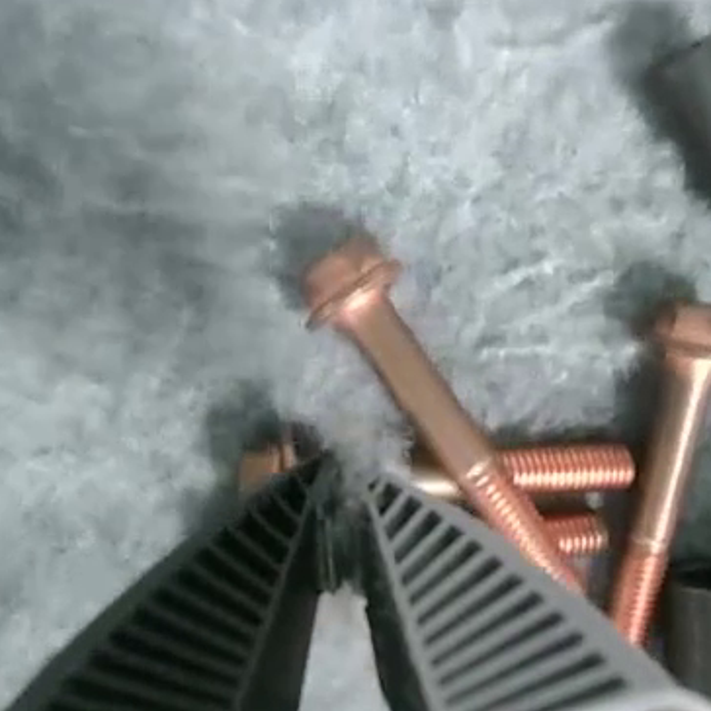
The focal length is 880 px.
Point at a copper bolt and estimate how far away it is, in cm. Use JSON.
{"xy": [700, 336], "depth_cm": 15.5}
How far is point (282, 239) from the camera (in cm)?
15.8
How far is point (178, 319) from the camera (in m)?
0.157
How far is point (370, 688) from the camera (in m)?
0.167
